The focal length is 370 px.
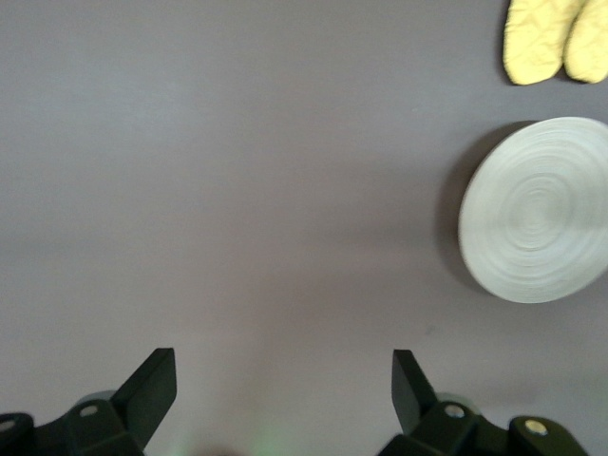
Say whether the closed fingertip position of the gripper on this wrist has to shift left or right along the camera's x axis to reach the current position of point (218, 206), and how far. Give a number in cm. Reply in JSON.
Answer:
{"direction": "left", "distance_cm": 12.2}

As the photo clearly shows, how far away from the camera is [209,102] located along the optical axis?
1.675 ft

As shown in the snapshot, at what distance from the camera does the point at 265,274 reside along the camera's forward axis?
586mm

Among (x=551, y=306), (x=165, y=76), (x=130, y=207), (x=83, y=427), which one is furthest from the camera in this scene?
(x=551, y=306)

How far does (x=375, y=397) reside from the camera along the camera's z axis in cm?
67.3

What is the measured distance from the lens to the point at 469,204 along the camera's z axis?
21.96 inches

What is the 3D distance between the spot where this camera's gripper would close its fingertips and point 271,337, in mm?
470

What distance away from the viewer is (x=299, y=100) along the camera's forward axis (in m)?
0.524

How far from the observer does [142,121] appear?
1.666 ft

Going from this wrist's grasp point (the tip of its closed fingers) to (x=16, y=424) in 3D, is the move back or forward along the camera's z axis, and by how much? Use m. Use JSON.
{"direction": "back", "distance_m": 0.067}

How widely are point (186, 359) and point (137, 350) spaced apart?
0.263 feet

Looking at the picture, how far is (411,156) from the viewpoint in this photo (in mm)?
566

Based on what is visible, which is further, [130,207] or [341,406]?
[341,406]

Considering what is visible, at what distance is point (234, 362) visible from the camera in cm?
62.2

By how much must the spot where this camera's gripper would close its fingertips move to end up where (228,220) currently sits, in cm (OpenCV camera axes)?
(-10.8, -7.9, 39.2)

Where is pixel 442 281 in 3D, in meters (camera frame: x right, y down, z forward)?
(0.231, 0.085, 0.628)

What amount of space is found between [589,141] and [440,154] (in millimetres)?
224

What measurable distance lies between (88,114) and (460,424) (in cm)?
56.7

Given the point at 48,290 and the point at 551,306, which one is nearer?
the point at 48,290

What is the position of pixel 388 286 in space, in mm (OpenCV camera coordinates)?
(136, 91, 619)

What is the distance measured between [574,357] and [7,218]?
0.996 m

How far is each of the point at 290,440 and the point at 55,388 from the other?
0.410m

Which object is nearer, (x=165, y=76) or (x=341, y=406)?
(x=165, y=76)

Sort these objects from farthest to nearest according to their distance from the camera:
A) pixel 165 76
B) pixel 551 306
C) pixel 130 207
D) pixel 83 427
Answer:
pixel 551 306 → pixel 130 207 → pixel 165 76 → pixel 83 427

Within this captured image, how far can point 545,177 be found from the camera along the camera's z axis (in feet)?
1.913

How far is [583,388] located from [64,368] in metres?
0.956

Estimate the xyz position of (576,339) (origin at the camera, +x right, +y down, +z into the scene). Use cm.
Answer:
(51.1, 20.4, 69.3)
